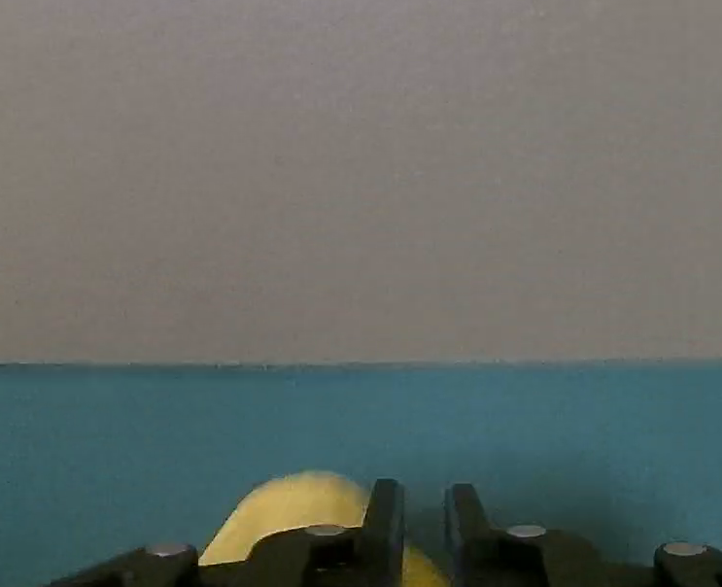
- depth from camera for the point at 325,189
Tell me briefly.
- Around 11.8 in.
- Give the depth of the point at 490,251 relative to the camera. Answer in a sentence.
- I'd estimate 11.9 in.
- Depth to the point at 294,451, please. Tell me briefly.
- About 11.0 in.
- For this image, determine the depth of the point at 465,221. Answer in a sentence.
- It's roughly 11.8 in from the lens.
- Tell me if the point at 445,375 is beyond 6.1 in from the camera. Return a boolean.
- true
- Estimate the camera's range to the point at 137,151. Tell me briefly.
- Close to 11.7 in.
